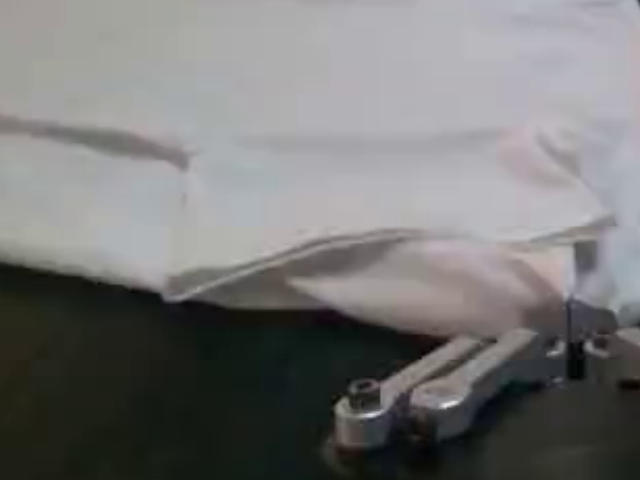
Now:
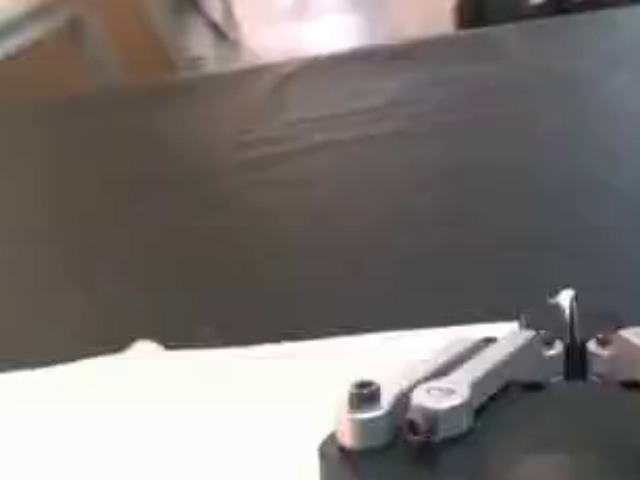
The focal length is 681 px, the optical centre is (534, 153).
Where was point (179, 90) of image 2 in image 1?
out of view
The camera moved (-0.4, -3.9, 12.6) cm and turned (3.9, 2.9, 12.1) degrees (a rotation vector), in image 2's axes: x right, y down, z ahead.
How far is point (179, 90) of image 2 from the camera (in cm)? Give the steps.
In image 1: out of view, so can't triangulate
Depth ≈ 50.7 cm
